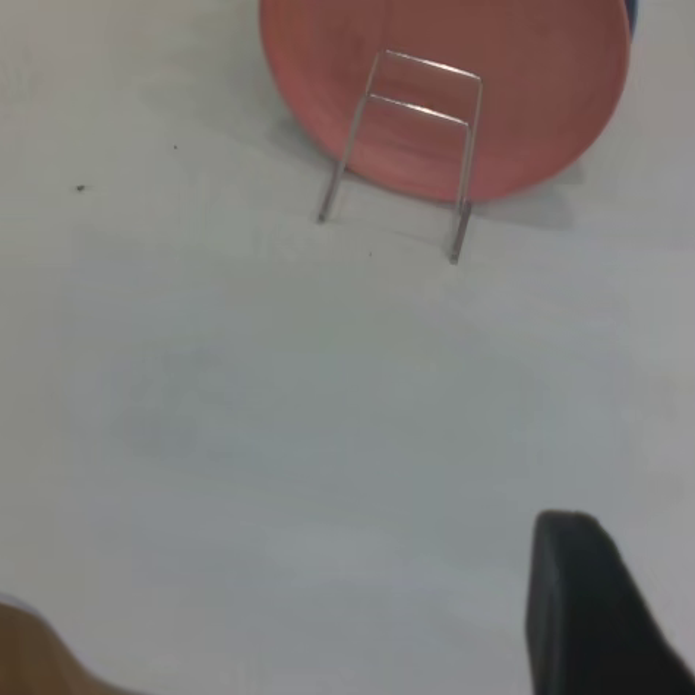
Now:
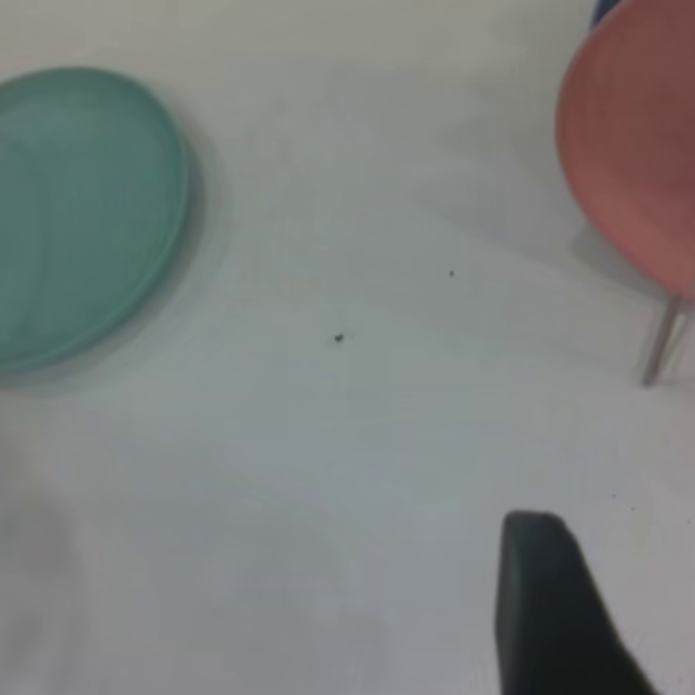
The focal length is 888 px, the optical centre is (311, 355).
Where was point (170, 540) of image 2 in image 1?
out of view
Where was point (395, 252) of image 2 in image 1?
[127, 128]
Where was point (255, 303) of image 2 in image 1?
[1, 159]
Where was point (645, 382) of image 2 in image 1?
[319, 220]
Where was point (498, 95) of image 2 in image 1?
[207, 29]
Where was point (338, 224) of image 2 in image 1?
[77, 106]
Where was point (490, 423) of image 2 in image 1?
[206, 247]
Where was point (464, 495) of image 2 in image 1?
[187, 294]
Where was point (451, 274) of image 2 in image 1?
[173, 146]
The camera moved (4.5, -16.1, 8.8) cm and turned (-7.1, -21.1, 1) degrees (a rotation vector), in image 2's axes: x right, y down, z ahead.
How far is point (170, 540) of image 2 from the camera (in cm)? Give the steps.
Match in image 1: out of view, so can't triangulate
Depth by eye ~ 43.4 cm
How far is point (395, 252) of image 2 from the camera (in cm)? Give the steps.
Match in image 1: (127, 128)
Lens distortion: small
Without the rotation = (127, 128) rotated by (7.1, 21.1, -1) degrees = (453, 8)
Disparity in y = 8 - 252 = -244 px
Pixels from centre = 8 - 355 = -347 px
Depth = (focal length * move down - pixels from centre * move ahead) / disparity = (888 * (-16.1) - (-347) * 8.8) / (-244) = (-14296.8 - (-3053.6)) / (-244) = -11243.2 / (-244) = 46.1 cm
